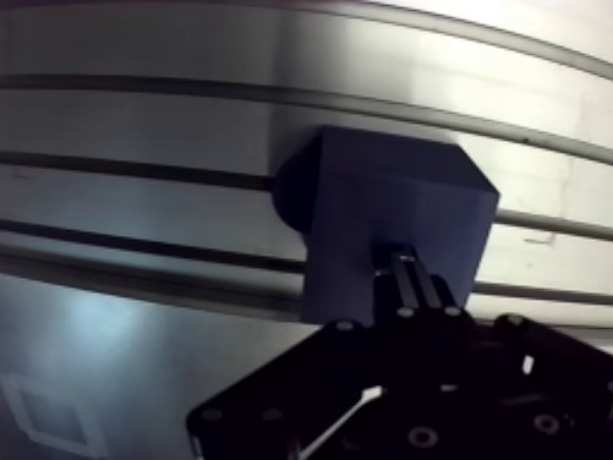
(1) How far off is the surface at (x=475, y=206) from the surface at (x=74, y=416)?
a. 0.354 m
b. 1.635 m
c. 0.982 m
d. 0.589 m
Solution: a.
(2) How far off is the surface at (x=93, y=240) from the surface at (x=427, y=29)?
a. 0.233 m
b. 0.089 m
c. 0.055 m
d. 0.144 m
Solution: a.
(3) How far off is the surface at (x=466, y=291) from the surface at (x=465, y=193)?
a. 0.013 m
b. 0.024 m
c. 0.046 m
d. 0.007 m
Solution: c.
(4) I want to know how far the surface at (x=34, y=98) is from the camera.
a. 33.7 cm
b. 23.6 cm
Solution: b.
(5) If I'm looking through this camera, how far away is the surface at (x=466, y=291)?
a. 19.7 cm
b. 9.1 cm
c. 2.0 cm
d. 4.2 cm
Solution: a.
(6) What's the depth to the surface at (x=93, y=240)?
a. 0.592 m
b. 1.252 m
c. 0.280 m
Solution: c.
